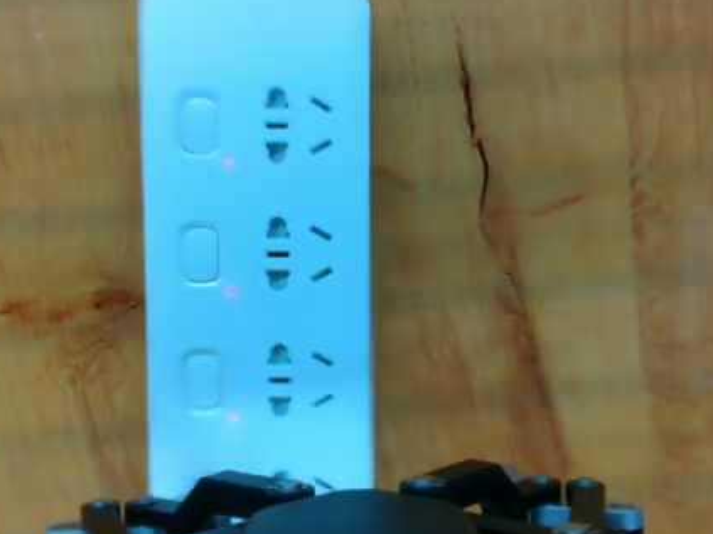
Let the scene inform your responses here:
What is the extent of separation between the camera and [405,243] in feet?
0.929

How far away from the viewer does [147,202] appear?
25.0cm

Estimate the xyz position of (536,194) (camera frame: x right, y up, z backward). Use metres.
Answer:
(0.067, 0.027, -0.284)

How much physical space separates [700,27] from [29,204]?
253mm

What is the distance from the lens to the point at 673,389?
0.959ft

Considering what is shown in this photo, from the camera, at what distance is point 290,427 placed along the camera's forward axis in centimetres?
25.6

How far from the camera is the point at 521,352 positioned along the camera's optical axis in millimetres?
288

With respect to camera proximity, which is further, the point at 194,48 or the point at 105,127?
the point at 105,127

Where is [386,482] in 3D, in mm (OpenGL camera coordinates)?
(12, -82, -290)

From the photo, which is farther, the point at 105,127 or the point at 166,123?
the point at 105,127

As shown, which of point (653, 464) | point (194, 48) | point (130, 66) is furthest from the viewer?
point (653, 464)

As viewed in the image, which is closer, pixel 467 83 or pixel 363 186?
pixel 363 186

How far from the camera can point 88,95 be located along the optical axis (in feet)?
0.898

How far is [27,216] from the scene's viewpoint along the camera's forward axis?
27.6 cm

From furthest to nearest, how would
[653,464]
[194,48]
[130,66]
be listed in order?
1. [653,464]
2. [130,66]
3. [194,48]

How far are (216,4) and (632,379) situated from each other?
0.664ft

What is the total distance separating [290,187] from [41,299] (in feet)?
0.340

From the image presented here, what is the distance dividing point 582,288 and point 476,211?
5.0 centimetres

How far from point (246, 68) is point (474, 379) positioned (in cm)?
14.0

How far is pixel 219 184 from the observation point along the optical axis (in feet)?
0.820

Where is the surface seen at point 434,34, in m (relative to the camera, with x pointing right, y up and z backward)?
(0.028, 0.084, -0.278)

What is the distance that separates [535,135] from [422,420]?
11.5 cm

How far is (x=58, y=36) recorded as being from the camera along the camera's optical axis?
10.71 inches
